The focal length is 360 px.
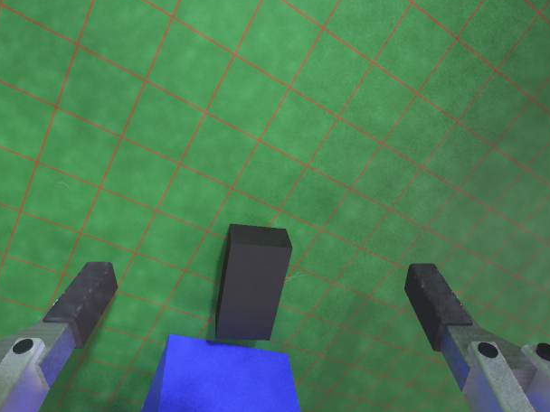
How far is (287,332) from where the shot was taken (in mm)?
169

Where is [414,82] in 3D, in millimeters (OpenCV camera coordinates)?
(48, -42, 124)

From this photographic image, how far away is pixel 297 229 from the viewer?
0.144 m

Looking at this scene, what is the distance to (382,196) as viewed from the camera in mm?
143

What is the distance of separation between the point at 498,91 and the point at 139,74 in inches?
4.87

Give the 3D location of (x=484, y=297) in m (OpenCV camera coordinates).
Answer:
(0.103, 0.045, 0.178)

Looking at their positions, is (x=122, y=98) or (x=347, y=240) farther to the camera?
(x=347, y=240)

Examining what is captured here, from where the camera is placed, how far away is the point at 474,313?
18.2cm

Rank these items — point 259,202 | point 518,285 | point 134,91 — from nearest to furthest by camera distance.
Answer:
1. point 134,91
2. point 259,202
3. point 518,285

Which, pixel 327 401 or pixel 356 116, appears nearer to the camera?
pixel 356 116

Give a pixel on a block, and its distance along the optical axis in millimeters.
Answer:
(251, 282), 135 millimeters

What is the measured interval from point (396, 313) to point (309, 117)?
4.19 inches

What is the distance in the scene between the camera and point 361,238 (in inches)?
5.95

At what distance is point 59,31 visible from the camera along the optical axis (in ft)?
0.335

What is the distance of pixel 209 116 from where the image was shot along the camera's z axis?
119 mm

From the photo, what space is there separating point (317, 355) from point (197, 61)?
0.474 feet

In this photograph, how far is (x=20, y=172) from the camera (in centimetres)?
11.8

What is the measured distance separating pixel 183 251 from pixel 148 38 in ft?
0.250
